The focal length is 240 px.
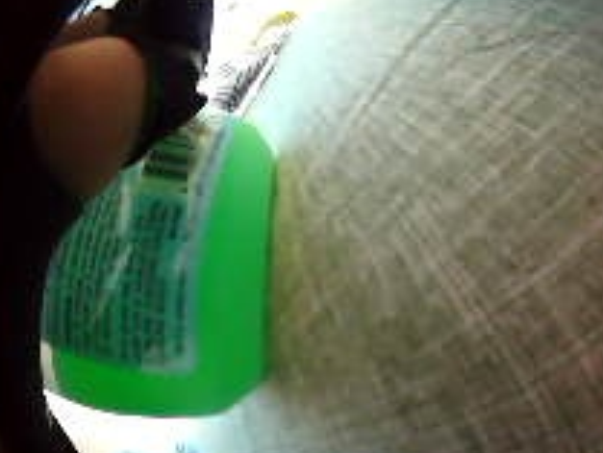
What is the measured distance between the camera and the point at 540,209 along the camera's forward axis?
0.078ft

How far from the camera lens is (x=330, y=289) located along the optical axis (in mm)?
63

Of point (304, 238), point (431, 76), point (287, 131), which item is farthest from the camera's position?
point (287, 131)

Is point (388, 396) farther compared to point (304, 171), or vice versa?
point (304, 171)

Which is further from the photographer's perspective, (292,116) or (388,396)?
(292,116)

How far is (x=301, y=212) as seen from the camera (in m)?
0.09

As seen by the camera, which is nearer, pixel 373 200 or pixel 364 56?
pixel 373 200

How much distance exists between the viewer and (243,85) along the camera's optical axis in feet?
0.96

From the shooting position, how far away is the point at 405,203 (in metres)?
0.05

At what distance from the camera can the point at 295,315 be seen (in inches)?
2.94

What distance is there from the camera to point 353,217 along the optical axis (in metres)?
0.06

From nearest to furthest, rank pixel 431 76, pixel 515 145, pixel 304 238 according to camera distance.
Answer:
pixel 515 145
pixel 431 76
pixel 304 238

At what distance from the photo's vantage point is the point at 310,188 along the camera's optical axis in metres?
0.09

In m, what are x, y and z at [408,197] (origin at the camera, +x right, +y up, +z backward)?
(0.023, 0.007, -0.047)

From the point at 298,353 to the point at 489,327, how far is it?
5.8 centimetres

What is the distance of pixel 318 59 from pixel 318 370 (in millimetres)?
162

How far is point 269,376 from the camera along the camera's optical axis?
8.1 cm

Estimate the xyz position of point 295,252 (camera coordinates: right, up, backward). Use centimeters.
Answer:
(-0.2, -0.9, -8.4)

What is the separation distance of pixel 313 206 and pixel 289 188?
2.4 centimetres

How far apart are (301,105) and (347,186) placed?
0.08 meters

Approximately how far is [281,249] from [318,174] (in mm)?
33

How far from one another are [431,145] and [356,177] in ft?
0.08

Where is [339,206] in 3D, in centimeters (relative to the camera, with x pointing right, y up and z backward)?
(1.1, 0.6, -6.8)
